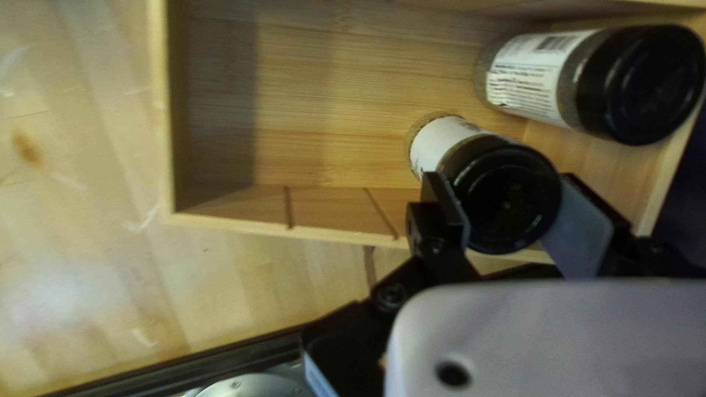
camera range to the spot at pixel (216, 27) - 246 mm
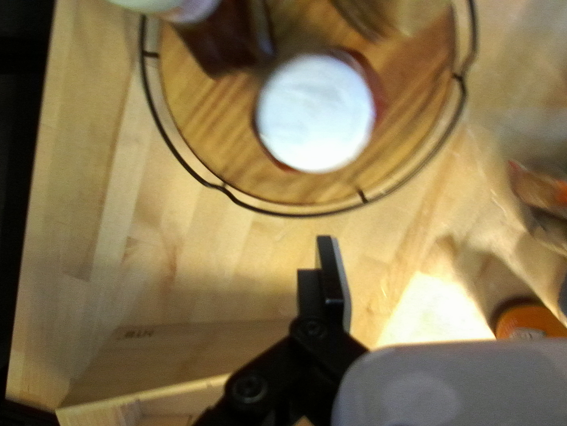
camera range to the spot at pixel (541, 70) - 337 mm
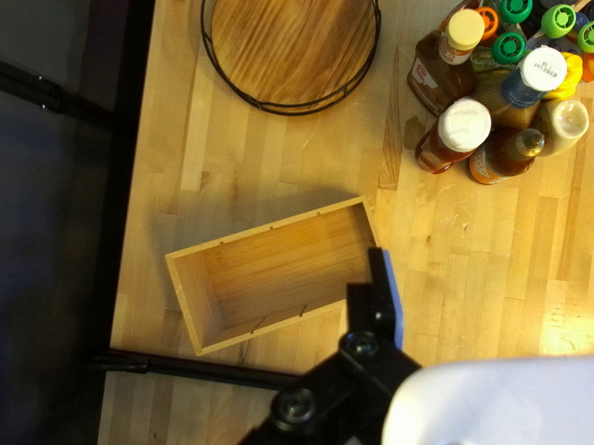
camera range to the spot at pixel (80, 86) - 770 mm
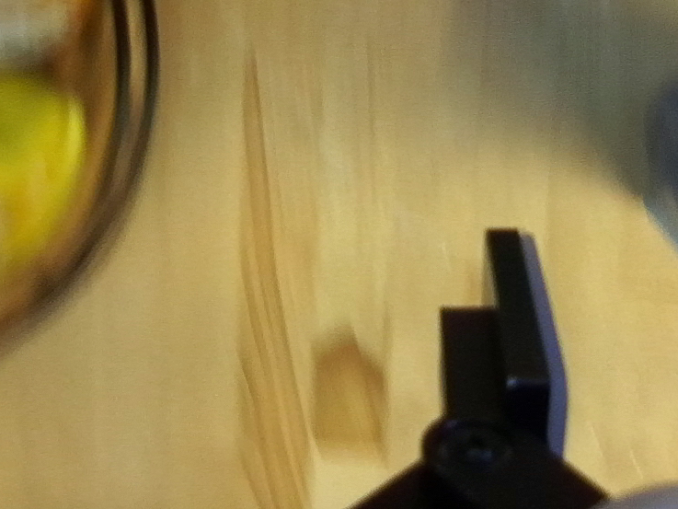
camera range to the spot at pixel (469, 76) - 338 mm
